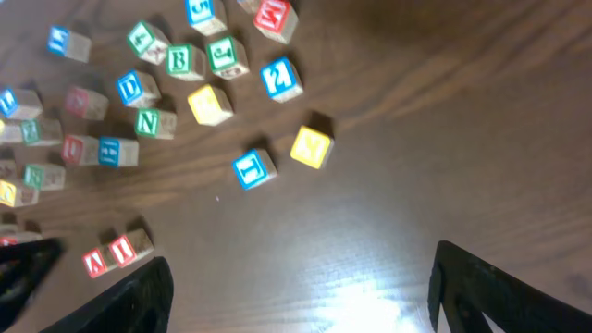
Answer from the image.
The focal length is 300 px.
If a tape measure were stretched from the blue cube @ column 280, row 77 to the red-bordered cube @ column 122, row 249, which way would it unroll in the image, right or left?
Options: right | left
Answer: left
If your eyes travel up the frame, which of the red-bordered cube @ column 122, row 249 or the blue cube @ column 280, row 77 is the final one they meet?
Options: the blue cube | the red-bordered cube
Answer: the blue cube
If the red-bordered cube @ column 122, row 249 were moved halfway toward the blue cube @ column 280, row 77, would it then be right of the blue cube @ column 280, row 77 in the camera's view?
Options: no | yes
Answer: no
